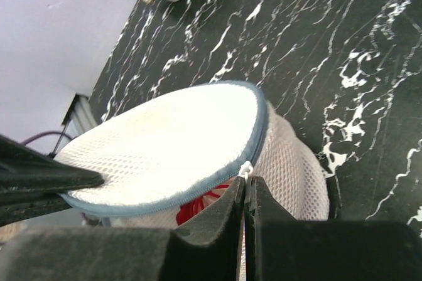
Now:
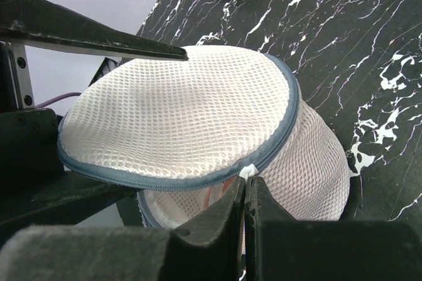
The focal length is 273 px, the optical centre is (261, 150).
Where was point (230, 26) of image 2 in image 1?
[194, 47]
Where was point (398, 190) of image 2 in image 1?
[373, 185]
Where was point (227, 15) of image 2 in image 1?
[189, 37]
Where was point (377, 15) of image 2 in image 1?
[330, 19]
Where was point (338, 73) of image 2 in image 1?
[301, 78]
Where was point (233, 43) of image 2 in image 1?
[199, 63]
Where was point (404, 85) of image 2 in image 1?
[363, 81]
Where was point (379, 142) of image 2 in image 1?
[349, 139]
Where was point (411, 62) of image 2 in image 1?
[367, 58]
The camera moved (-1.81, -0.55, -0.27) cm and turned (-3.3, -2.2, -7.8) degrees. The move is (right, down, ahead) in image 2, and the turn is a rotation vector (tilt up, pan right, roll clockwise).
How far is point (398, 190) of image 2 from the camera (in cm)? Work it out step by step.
Same point in image 1: (373, 185)
Lens distortion: small
Without the rotation = (373, 185) rotated by (3.3, 2.2, 7.8) degrees = (380, 185)
Parallax in x = 380 - 398 = -18 px
Pixels from centre = 380 - 261 = 119 px
Depth = (focal length * move right - pixels from centre * move ahead) / parallax = (273 * (-1.81) - 119 * (-0.27)) / (-18) = (-494.13 - (-32.13)) / (-18) = -462 / (-18) = 25.7 cm
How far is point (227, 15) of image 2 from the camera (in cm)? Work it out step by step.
Same point in image 1: (189, 37)
Lens distortion: small
Without the rotation = (189, 37) rotated by (3.3, 2.2, 7.8) degrees = (216, 11)
Parallax in x = 216 - 227 = -11 px
Pixels from centre = 216 - 261 = -45 px
Depth = (focal length * move right - pixels from centre * move ahead) / parallax = (273 * (-1.81) - (-45) * (-0.27)) / (-11) = (-494.13 - 12.15) / (-11) = -506.28 / (-11) = 46.0 cm
